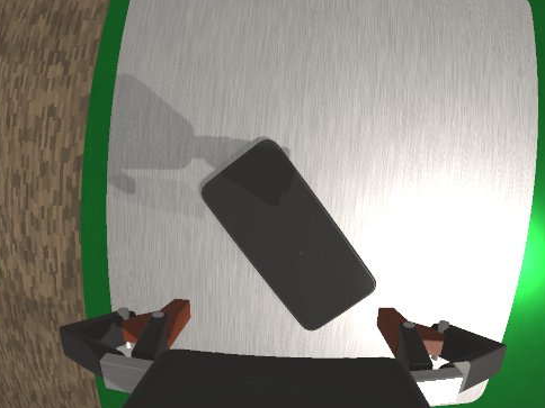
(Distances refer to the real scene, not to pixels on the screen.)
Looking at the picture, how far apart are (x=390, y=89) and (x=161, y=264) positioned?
227 mm

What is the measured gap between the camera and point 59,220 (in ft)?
3.33

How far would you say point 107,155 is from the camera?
25.8 centimetres

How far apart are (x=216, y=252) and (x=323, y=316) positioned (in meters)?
0.10

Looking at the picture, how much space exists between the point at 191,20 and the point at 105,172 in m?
0.14

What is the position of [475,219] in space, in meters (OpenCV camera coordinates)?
(0.165, 0.011, 0.237)

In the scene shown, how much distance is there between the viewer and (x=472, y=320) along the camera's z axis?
0.805 feet

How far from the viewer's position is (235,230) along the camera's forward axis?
24.5 centimetres

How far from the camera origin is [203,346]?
0.27 meters

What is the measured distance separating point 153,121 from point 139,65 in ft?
0.17

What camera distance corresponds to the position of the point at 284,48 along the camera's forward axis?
0.776ft

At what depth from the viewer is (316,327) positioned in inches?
9.74

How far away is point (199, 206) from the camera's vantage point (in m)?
0.25

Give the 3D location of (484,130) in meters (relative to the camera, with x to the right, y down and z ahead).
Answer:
(0.171, -0.062, 0.229)

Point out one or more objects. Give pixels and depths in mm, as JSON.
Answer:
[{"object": "phone", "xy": [288, 235], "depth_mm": 242}]
